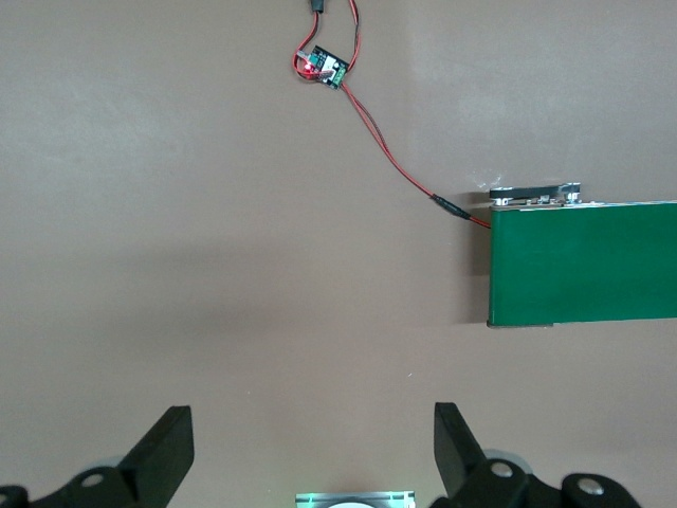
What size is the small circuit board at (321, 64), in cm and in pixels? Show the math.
Real size ≈ 5.0 cm
Endpoints: (308, 57), (343, 77)
Size in the image = sqrt((343 - 308)^2 + (77 - 57)^2) = 40 px
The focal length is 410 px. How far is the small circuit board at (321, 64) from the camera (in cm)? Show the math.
Distance from the camera = focal length * real size / size in the image = 410 * 5.0 / 40 = 51.2 cm
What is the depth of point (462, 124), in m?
0.54
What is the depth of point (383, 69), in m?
0.52
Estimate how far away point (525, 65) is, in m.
0.52
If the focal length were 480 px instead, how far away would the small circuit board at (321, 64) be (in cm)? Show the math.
Distance from the camera = focal length * real size / size in the image = 480 * 5.0 / 40 = 60.0 cm
